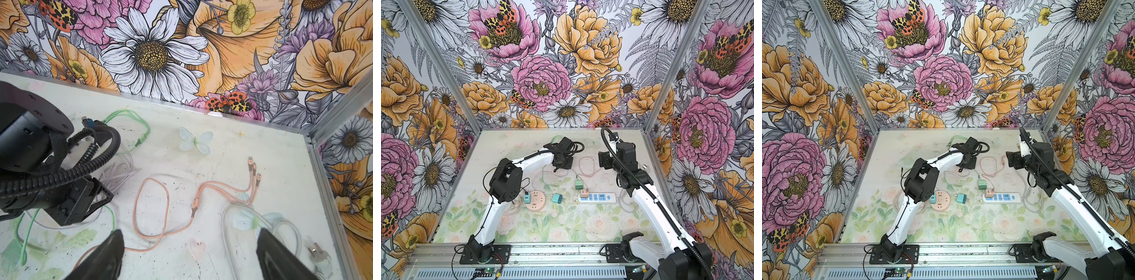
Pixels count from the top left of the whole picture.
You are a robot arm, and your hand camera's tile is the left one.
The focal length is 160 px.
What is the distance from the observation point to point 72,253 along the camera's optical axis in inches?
11.26

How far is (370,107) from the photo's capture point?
38.5 cm

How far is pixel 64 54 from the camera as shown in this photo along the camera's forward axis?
1.780 ft

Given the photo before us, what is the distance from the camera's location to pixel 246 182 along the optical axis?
1.275 ft

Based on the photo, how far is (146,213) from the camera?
13.10 inches

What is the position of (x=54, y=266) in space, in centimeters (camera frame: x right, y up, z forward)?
(-23.6, -21.0, 27.4)

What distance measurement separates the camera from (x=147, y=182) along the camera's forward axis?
37.6cm

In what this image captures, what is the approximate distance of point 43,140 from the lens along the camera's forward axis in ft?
0.540

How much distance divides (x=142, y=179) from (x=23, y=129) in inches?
9.91

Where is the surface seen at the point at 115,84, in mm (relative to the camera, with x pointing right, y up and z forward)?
(-256, 185, 582)

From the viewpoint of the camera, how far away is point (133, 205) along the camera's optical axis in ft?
1.123

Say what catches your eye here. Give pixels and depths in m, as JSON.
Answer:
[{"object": "table", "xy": [273, 150], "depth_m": 0.453}]

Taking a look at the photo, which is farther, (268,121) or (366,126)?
(268,121)

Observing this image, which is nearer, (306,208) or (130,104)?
(306,208)

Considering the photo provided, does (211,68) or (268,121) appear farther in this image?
(268,121)

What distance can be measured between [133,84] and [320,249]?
66.1 cm

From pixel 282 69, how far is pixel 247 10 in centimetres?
16.7

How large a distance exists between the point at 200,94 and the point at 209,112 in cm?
6.6
